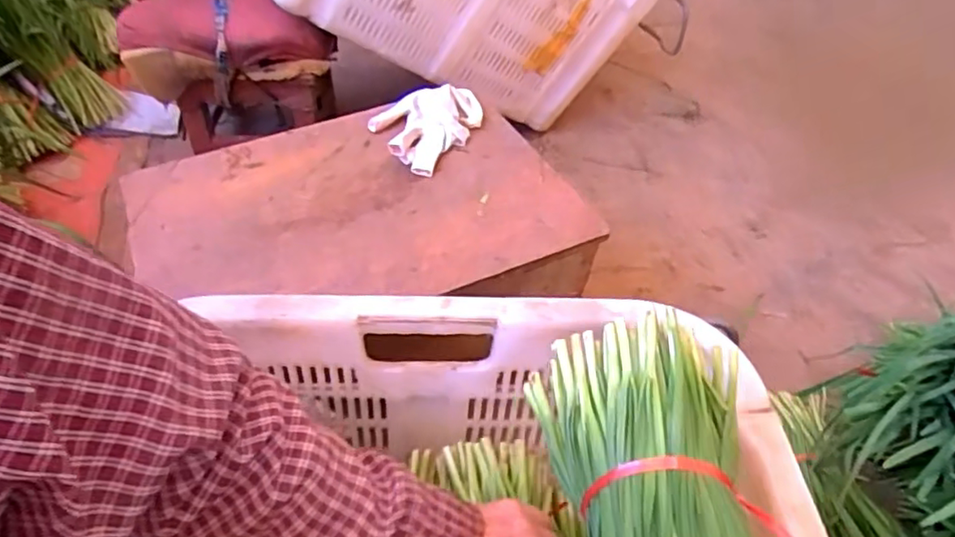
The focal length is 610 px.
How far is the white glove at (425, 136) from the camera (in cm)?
75.0
